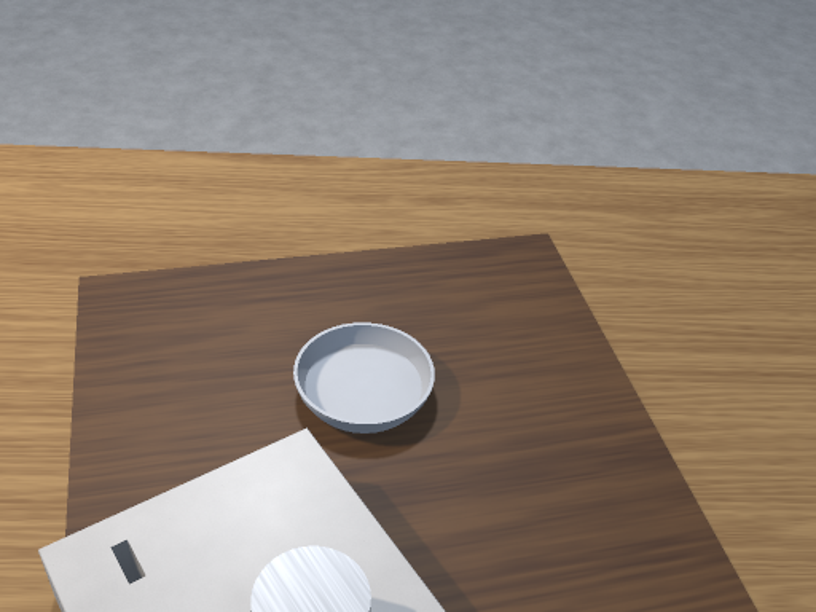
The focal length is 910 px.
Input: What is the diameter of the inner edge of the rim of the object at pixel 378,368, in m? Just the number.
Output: 0.082
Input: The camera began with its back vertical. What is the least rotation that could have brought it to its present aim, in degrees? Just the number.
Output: 42
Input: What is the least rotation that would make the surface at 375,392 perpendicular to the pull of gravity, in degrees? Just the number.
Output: 0
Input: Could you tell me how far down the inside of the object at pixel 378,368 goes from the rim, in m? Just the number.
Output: 0.013
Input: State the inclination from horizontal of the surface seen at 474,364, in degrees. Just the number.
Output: 0
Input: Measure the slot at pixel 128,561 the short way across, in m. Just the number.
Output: 0.008
